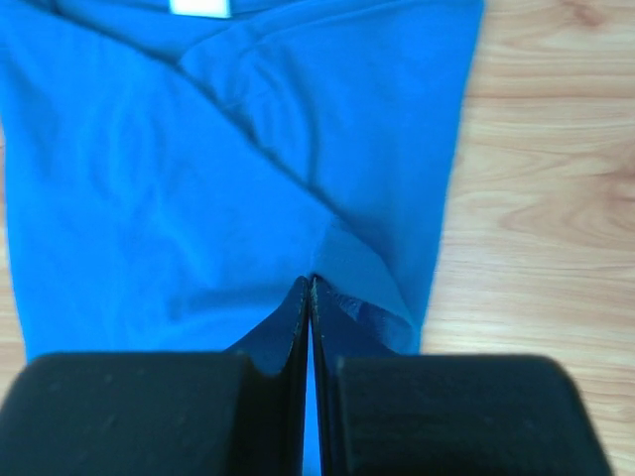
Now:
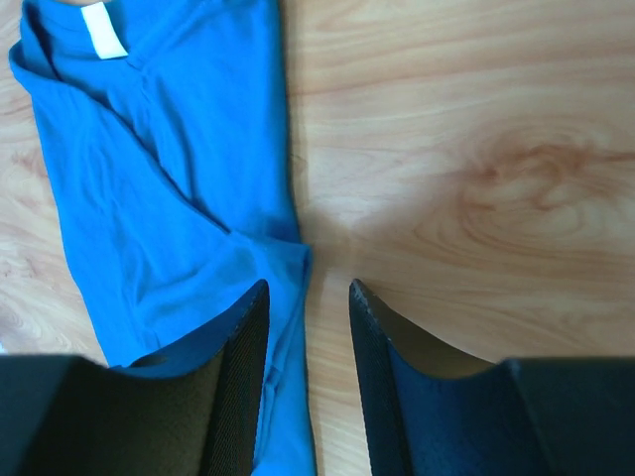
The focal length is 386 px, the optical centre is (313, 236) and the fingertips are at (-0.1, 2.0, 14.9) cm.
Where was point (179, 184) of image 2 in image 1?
[293, 169]
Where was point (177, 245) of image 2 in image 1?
[262, 246]
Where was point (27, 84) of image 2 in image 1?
[8, 18]
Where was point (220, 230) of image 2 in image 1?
[338, 223]
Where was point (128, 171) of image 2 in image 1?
[195, 150]
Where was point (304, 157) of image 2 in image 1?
[461, 153]
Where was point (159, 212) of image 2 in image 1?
[242, 202]
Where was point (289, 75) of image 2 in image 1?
[468, 78]
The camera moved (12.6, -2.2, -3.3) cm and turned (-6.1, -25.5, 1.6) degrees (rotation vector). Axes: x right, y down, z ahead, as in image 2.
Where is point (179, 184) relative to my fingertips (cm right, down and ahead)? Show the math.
Same point in image 1: (293, 169)
Lens distortion: small
Corrected for the turn = (293, 169) rotated by (6.1, 25.5, -1.6) degrees = (472, 116)
Parallax in x = 472 − 179 = 293 px
Pixels from centre = 472 − 313 = 159 px
Depth = (focal length × move right − pixels from centre × move ahead) ÷ parallax = (386 × 12.6 − 159 × (-3.3)) ÷ 293 = (4863.6 − (-524.7)) ÷ 293 = 5388.3 ÷ 293 = 18.4 cm
Right of the camera = (x − centre x) × depth ÷ focal length = (179 − 313) × 18.4 ÷ 386 = -6.4 cm
Down from the camera = (y − centre y) × depth ÷ focal length = (184 − 236) × 18.4 ÷ 386 = -2.5 cm
Offset = (right, down, depth) − fingertips = (-6.4, -2.5, 18.4) − (-0.1, 2.0, 14.9) = (-6.3, -4.5, 3.5) cm
Between the fingers? no
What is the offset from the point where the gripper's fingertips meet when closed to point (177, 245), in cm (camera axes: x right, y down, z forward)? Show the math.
Same point in image 1: (262, 246)
Lens distortion: small
Corrected for the turn = (262, 246) rotated by (6.1, 25.5, -1.6) degrees = (438, 203)
Parallax in x = 438 − 177 = 261 px
Pixels from centre = 438 − 313 = 125 px
Depth = (focal length × move right − pixels from centre × move ahead) ÷ parallax = (386 × 12.6 − 125 × (-3.3)) ÷ 261 = (4863.6 − (-412.5)) ÷ 261 = 5276.1 ÷ 261 = 20.2 cm
Right of the camera = (x − centre x) × depth ÷ focal length = (177 − 313) × 20.2 ÷ 386 = -7.1 cm
Down from the camera = (y − centre y) × depth ÷ focal length = (245 − 236) × 20.2 ÷ 386 = 0.5 cm
Offset = (right, down, depth) − fingertips = (-7.1, 0.5, 20.2) − (-0.1, 2.0, 14.9) = (-7.0, -1.5, 5.3) cm
Between the fingers? no
